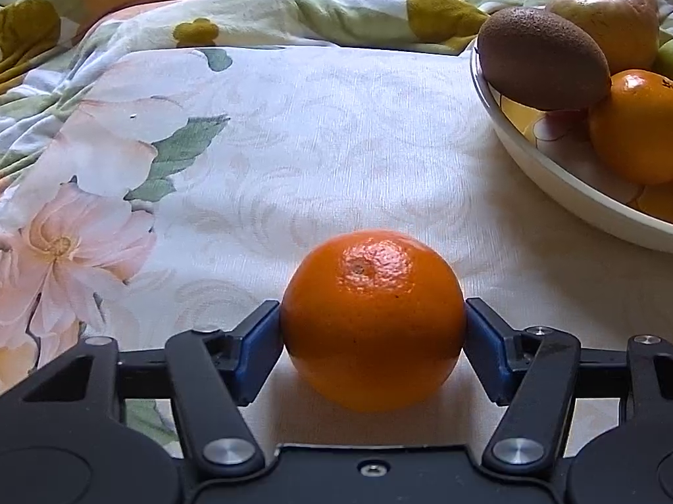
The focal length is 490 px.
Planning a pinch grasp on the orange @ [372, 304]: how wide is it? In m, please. The orange @ [372, 304] is roughly 0.050 m across.
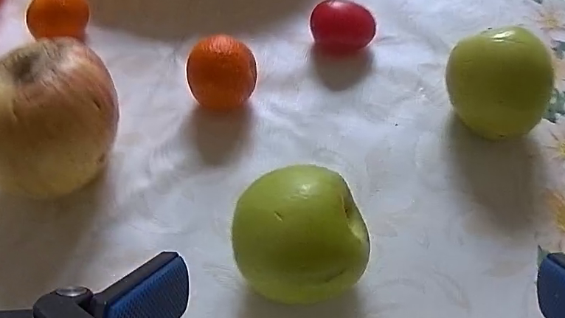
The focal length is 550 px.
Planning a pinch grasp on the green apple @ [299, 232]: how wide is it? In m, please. The green apple @ [299, 232] is roughly 0.047 m across.
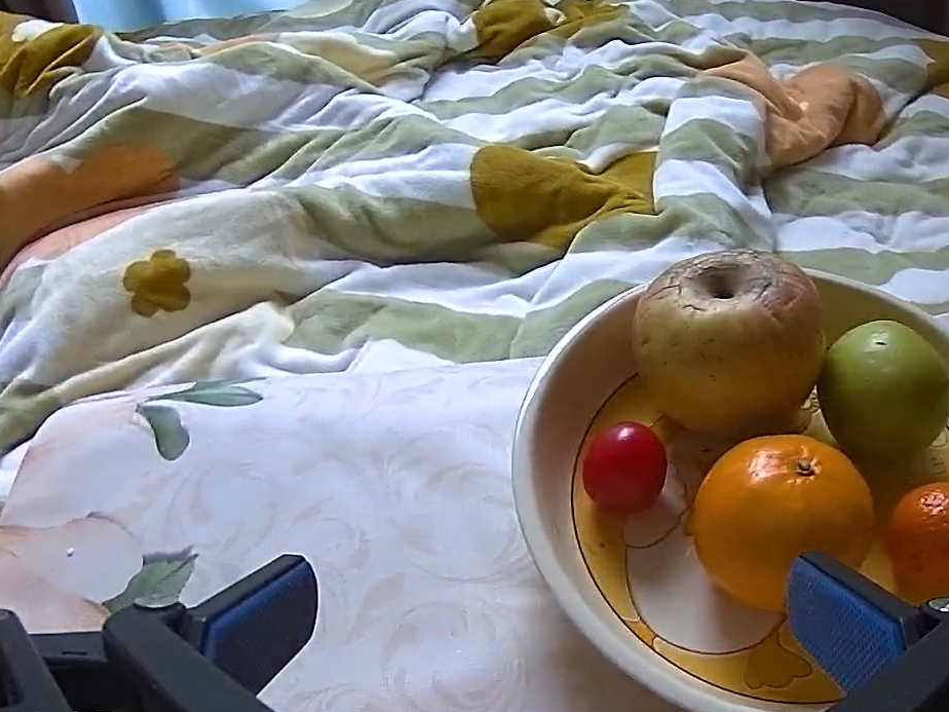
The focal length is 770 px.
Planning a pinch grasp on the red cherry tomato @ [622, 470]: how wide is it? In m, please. The red cherry tomato @ [622, 470] is roughly 0.028 m across.
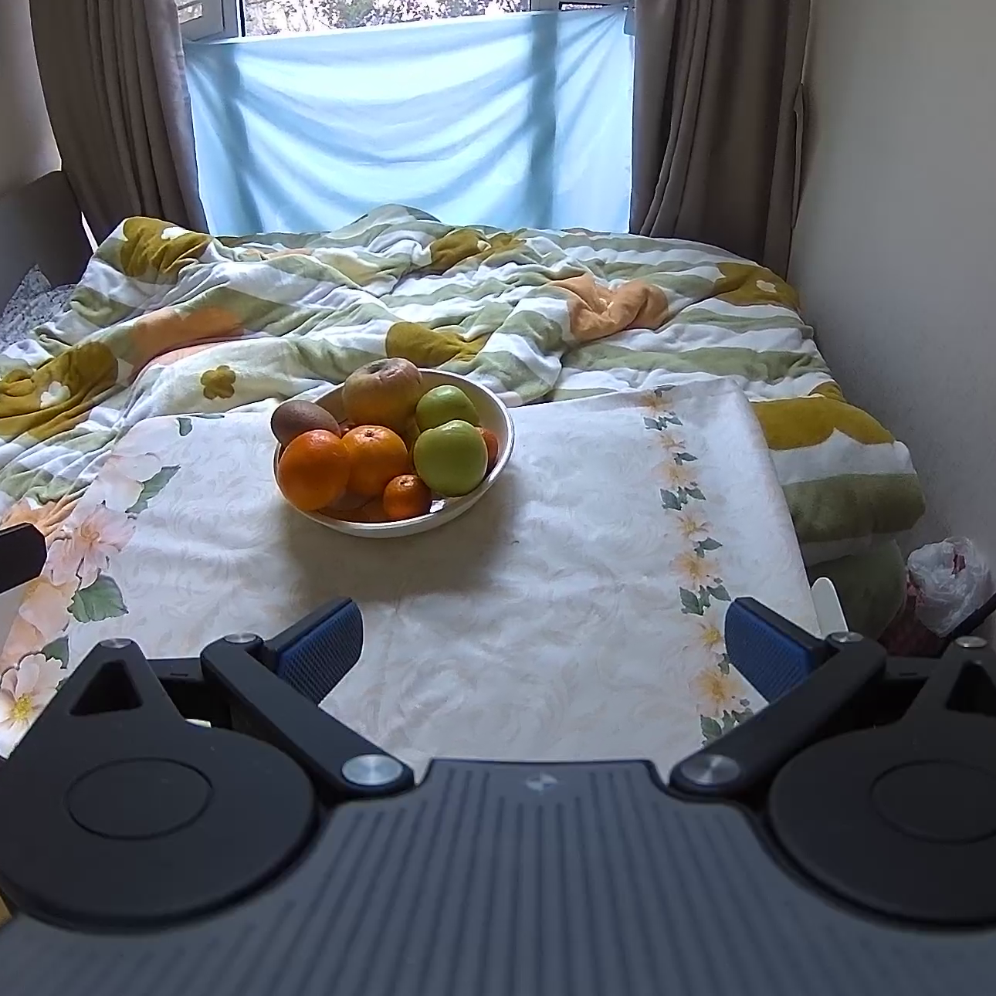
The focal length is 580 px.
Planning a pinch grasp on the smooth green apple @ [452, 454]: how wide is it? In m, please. The smooth green apple @ [452, 454] is roughly 0.052 m across.
